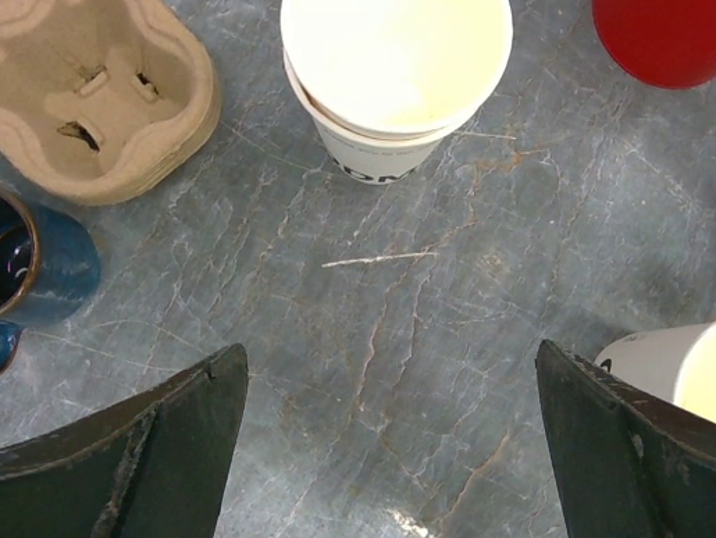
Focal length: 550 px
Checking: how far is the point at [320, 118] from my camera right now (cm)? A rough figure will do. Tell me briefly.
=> The point at [320, 118] sits about 22 cm away.
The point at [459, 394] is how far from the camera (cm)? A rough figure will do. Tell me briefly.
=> The point at [459, 394] sits about 32 cm away.
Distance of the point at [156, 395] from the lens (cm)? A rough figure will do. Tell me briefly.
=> It's about 11 cm away.
